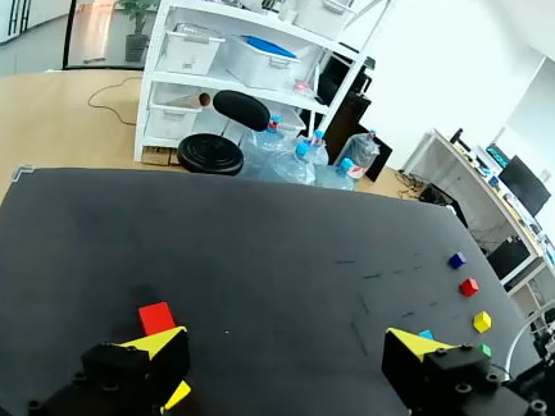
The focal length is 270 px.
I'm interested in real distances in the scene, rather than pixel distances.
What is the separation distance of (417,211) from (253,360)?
61.1 centimetres

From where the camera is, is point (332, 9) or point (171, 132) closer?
point (332, 9)

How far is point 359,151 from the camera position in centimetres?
199.3

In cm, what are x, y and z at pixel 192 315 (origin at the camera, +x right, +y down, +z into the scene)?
(-9.2, 11.4, 26.5)

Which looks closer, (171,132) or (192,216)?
(192,216)

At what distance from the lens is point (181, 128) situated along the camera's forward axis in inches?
55.61

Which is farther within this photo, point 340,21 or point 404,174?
point 404,174

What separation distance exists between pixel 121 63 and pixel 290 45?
77.34 inches

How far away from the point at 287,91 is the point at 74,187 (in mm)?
1439

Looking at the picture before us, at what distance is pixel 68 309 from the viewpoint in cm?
20.4

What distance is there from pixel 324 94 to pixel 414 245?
1513 millimetres

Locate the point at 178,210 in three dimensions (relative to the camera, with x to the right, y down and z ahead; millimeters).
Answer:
(-138, 2, 360)

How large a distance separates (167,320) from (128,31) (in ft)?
10.13

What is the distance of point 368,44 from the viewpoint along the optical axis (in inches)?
50.83

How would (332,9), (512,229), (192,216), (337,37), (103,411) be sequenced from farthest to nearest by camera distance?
(512,229) → (337,37) → (332,9) → (192,216) → (103,411)

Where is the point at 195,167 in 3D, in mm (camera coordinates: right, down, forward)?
(-340, -174, 1081)

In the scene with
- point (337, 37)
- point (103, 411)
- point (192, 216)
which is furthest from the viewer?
point (337, 37)

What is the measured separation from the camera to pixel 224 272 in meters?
0.32

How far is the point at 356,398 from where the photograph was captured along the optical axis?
251 mm

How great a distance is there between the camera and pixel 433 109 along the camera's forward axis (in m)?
2.32

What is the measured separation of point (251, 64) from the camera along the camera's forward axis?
4.209 ft

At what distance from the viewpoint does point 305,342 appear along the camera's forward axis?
289mm

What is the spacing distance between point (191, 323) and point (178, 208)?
16.8cm
